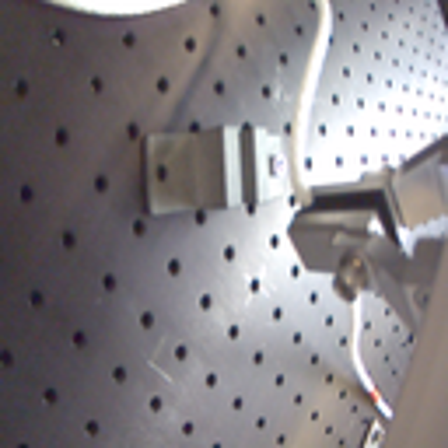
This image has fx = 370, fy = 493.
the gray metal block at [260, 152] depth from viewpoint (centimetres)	18
